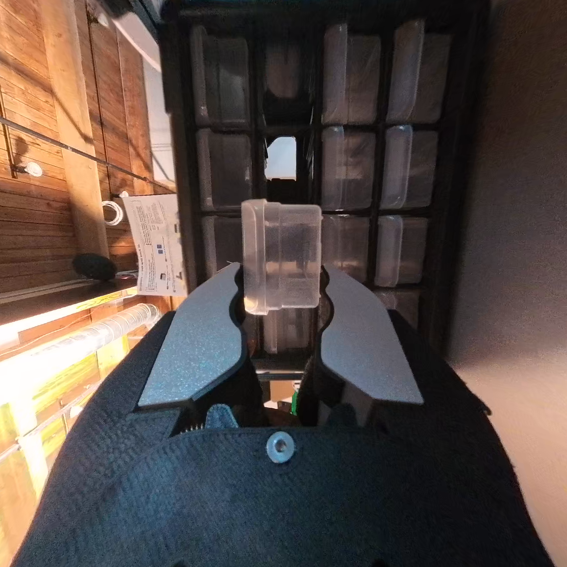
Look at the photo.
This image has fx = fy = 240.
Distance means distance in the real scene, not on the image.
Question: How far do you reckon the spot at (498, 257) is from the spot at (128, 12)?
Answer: Around 26.7 cm, point to point.

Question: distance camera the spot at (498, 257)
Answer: That's 14.8 cm.

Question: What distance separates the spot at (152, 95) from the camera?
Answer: About 416.5 cm.

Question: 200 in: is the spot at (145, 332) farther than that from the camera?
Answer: no

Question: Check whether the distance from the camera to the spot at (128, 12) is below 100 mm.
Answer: no

